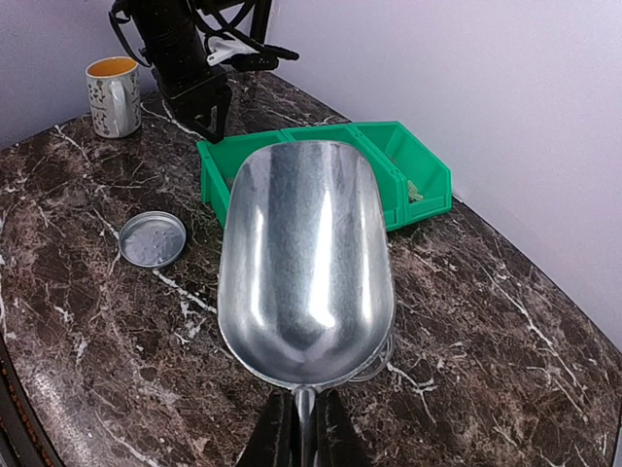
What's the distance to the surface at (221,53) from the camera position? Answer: 0.331 meters.
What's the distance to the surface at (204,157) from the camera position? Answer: 0.382 meters.
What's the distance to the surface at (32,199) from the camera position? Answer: 0.372 meters.
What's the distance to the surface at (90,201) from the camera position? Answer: 0.397 meters.
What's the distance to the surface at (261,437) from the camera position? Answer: 0.067 meters.
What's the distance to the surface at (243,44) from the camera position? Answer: 0.352 meters.
